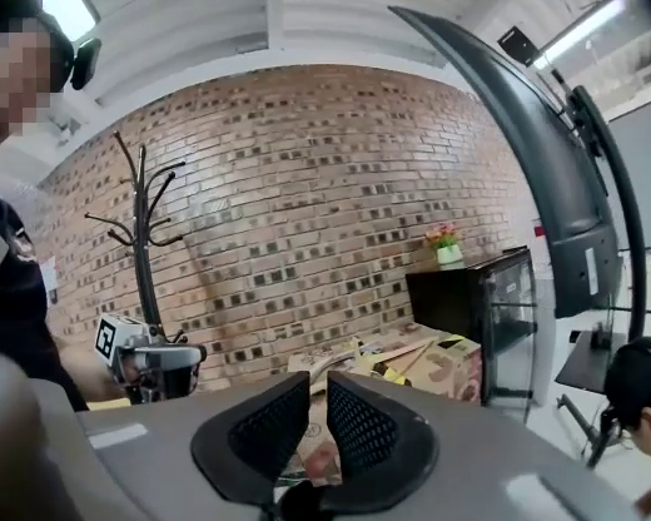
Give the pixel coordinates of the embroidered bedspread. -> Not in the image.
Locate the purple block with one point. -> Not in view.
Where along the depth axis is the black cabinet at (471, 296), counting from the camera? Answer in millimeters. Roughly is fine. Say it as you would aloud. -> Four hundred eighty-four millimetres.
